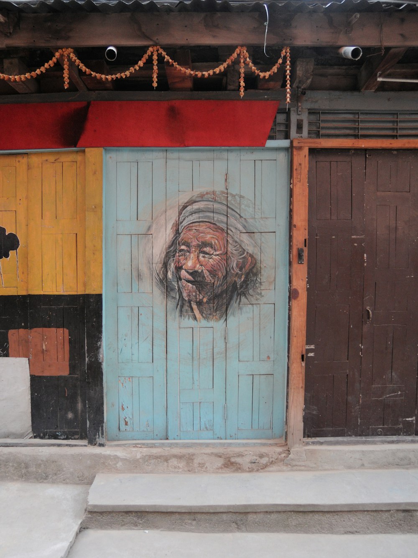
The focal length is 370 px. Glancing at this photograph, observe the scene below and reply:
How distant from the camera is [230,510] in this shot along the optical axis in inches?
116

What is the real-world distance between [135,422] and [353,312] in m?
2.35

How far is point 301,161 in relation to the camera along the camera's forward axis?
11.3 ft

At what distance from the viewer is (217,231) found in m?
3.54

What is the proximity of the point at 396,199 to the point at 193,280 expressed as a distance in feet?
6.92

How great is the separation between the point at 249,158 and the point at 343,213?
3.42 feet

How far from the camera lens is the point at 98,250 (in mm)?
3463

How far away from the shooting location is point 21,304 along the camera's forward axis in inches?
142

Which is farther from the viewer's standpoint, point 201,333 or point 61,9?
point 201,333

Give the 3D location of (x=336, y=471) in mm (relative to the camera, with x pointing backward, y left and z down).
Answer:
(-3422, -1174, 1777)

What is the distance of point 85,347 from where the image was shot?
139 inches

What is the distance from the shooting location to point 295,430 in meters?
3.49

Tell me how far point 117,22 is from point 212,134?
113 centimetres

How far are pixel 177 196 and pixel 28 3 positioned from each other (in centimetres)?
177

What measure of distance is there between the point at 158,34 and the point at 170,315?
234 centimetres

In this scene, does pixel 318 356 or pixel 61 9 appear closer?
pixel 61 9

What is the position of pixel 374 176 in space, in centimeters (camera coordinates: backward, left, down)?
(-355, -159, -98)

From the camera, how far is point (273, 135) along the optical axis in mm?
3488

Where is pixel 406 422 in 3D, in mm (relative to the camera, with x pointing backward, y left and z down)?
(-3635, -1931, 1401)

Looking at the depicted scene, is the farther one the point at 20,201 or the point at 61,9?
the point at 20,201

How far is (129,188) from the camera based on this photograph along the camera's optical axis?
11.6 feet
